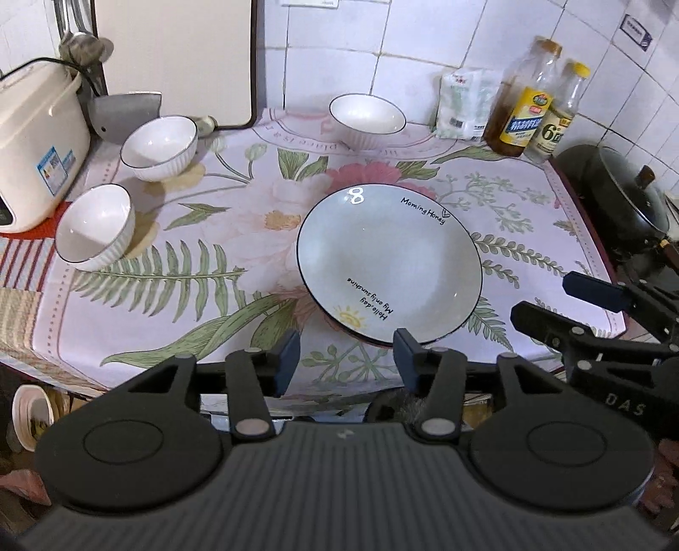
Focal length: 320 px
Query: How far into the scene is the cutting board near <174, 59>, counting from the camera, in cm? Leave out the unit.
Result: 36.0
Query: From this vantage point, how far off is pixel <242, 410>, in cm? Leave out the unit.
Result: 6.7
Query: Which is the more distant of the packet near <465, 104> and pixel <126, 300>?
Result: packet near <465, 104>
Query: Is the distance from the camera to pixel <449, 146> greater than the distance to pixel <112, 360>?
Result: yes
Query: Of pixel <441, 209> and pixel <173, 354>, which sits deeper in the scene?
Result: pixel <441, 209>
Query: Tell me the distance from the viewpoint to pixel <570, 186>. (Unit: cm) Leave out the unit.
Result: 54.8
